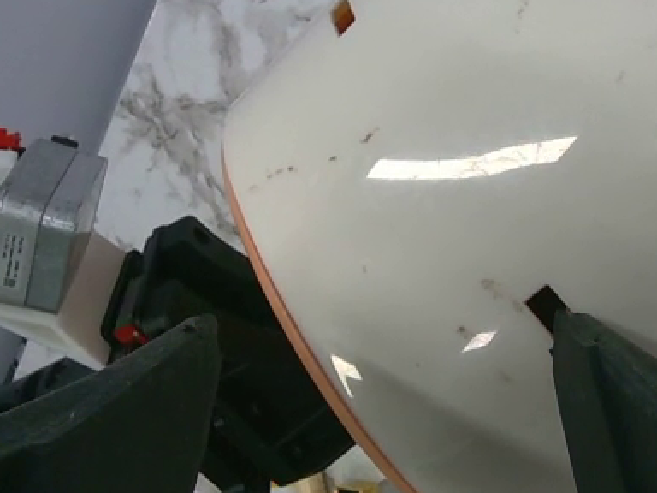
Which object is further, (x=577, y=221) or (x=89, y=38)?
(x=89, y=38)

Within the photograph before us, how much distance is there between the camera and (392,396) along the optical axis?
0.538 ft

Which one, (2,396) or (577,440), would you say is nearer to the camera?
(577,440)

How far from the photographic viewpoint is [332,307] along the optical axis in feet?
0.569

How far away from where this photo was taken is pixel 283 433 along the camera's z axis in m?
0.266

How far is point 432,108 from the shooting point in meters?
0.163

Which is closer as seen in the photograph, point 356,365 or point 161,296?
point 356,365

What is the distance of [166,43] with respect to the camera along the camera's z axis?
67.8cm

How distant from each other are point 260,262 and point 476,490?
0.271 ft

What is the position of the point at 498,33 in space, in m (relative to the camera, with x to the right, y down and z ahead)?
(0.040, -0.050, 0.154)

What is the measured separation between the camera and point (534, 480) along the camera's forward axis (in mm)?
154

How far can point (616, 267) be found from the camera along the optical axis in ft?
0.451

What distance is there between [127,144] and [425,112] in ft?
1.910

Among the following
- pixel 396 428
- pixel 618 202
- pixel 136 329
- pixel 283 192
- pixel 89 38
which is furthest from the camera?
pixel 89 38

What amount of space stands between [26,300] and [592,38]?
175 mm

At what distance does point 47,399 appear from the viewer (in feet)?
0.340

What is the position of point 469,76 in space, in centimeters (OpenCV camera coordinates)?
(3.4, -4.1, 15.7)

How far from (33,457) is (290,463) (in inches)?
7.75

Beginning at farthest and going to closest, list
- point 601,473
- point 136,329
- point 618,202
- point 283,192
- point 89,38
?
point 89,38 > point 136,329 > point 283,192 > point 618,202 > point 601,473

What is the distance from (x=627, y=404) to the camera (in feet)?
0.317

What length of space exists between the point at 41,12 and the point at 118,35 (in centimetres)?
8.0

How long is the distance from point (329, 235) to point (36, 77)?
0.632m

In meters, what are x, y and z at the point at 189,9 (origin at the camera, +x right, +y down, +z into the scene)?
(-0.133, -0.228, 0.663)
